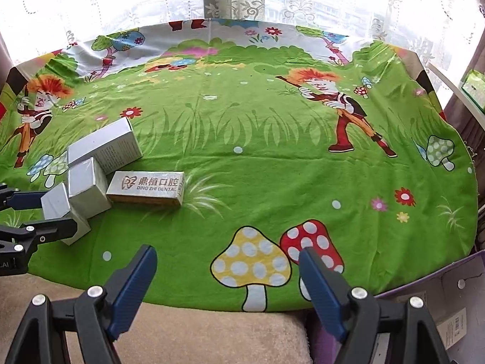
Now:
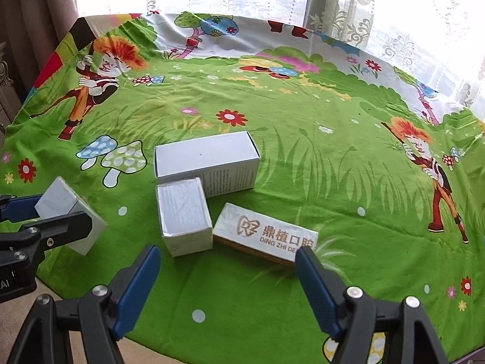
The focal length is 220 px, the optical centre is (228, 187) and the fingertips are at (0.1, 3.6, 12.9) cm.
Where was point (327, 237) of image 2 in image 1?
[202, 176]
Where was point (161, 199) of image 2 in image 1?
[69, 178]
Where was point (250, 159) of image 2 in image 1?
[125, 133]
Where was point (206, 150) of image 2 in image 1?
[97, 138]
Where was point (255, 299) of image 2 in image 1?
[144, 234]
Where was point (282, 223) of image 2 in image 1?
[156, 172]
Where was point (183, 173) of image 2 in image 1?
[81, 157]
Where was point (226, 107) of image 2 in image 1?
[128, 106]
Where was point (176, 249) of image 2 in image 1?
[84, 211]
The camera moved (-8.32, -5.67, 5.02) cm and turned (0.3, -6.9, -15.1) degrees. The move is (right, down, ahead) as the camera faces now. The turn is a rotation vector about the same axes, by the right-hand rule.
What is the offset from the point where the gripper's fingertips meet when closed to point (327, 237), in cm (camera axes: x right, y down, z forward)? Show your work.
Match in image 1: (202, 176)
Lens distortion: too large to triangulate
Depth: about 17.6 cm
Right of the camera: about 8.7 cm
Down from the camera: about 4.4 cm
Offset = (right, down, depth) - fingertips = (8.7, 4.4, 17.6) - (0.1, 3.6, 12.9) = (8.6, 0.8, 4.7) cm
Between the fingers? no
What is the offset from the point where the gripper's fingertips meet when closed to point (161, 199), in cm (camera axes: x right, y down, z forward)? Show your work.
Match in image 1: (69, 178)
Lens distortion: too large to triangulate
Depth: about 14.8 cm
Right of the camera = (x - centre x) * depth / focal length = (161 - 228) * 14.8 / 220 = -4.5 cm
Down from the camera = (y - centre y) * depth / focal length = (199 - 187) * 14.8 / 220 = 0.8 cm
Offset = (right, down, depth) - fingertips = (-4.5, 0.8, 14.8) - (0.1, 3.6, 12.9) = (-4.6, -2.8, 1.9) cm
Between the fingers? no
